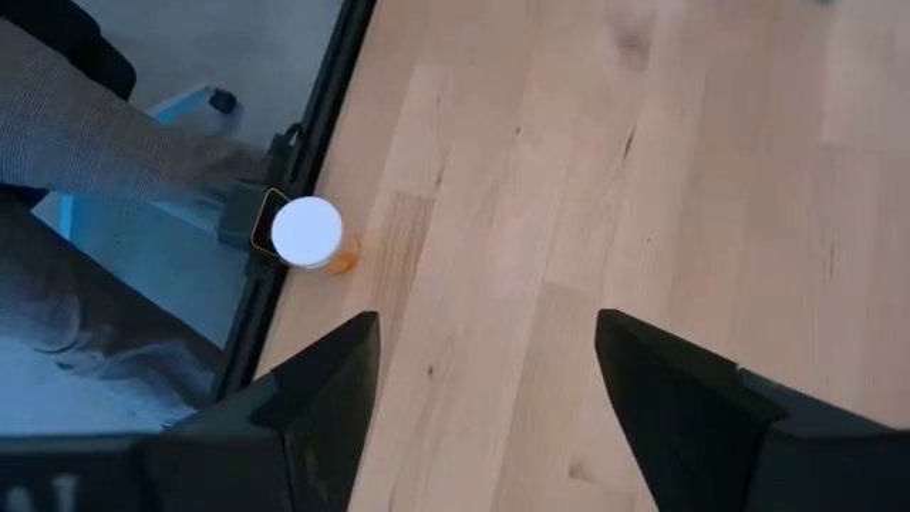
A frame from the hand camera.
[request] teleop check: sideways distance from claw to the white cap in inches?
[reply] 4.1 in left
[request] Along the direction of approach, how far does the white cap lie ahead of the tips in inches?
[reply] about 7.2 in
